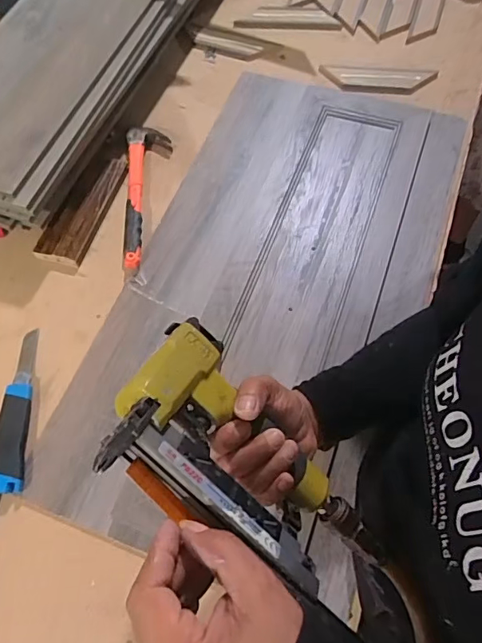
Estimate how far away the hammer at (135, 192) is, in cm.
68.6
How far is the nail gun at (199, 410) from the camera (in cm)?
35.0
